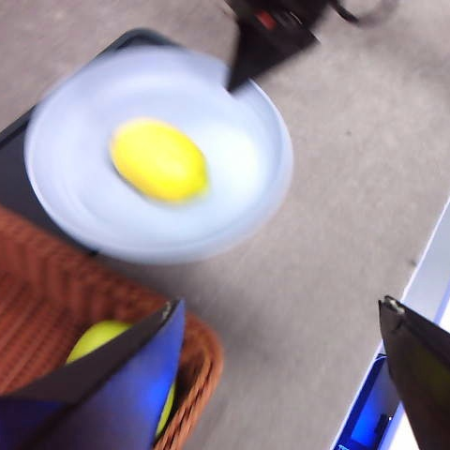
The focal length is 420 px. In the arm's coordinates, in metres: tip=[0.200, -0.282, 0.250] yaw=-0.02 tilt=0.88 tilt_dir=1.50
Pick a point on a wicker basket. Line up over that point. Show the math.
Wicker basket: pixel (32, 300)
Going straight down, the gripper lands at: (266, 408)
Offset right in the image ≈ -0.194 m
Offset up in the image ≈ 0.080 m
Image right, in the arm's axes = (cos(yaw), sin(yaw)) = (cos(-0.02), sin(-0.02)) = (1.000, -0.020)
Image up, in the arm's axes = (-sin(yaw), cos(yaw)) = (0.020, 1.000)
Move = offset right * image right + offset up * image up = -0.194 * (1.000, -0.020) + 0.080 * (0.020, 1.000) = (-0.192, 0.084) m
Target = tip + move = (0.200, -0.282) + (-0.192, 0.084) = (0.008, -0.198) m
Length of the move = sqrt((-0.192)^2 + 0.084^2) = 0.210 m
Already lined up (within 0.02 m)? 0.210 >= 0.02, so no
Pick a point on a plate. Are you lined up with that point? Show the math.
Plate: pixel (230, 155)
Going straight down, the gripper lands at: (266, 408)
Offset right in the image ≈ -0.038 m
Offset up in the image ≈ 0.215 m
Image right, in the arm's axes = (cos(yaw), sin(yaw)) = (cos(-0.02), sin(-0.02)) = (1.000, -0.020)
Image up, in the arm's axes = (-sin(yaw), cos(yaw)) = (0.020, 1.000)
Move = offset right * image right + offset up * image up = -0.038 * (1.000, -0.020) + 0.215 * (0.020, 1.000) = (-0.034, 0.216) m
Target = tip + move = (0.200, -0.282) + (-0.034, 0.216) = (0.166, -0.066) m
Length of the move = sqrt((-0.034)^2 + 0.216^2) = 0.219 m
Lined up (within 0.02 m)? 0.219 >= 0.02, so no
